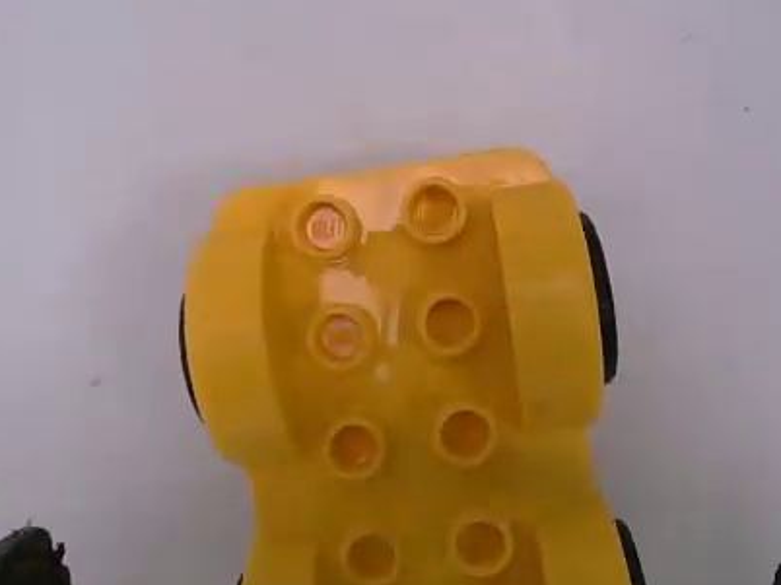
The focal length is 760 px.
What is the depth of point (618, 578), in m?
0.102
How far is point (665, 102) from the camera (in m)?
0.128
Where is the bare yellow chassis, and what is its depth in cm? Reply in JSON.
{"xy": [420, 488], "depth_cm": 10.8}
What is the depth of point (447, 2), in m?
0.129
